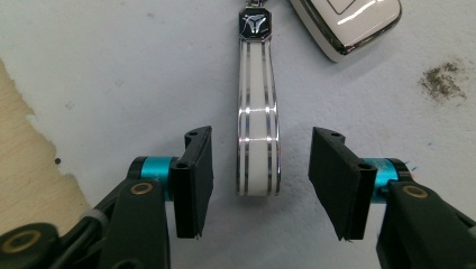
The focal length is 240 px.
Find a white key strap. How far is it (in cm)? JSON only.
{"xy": [256, 118], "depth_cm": 10.5}
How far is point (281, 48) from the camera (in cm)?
12.8
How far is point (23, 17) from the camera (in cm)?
12.9
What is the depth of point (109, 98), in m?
0.123
